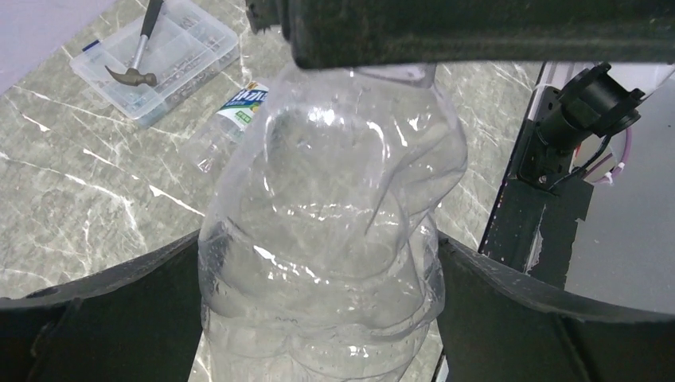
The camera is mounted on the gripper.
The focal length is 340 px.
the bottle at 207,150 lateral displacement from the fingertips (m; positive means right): -0.18
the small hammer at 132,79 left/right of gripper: left
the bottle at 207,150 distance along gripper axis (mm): 272
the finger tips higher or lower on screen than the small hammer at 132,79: lower
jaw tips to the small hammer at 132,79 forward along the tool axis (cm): 32
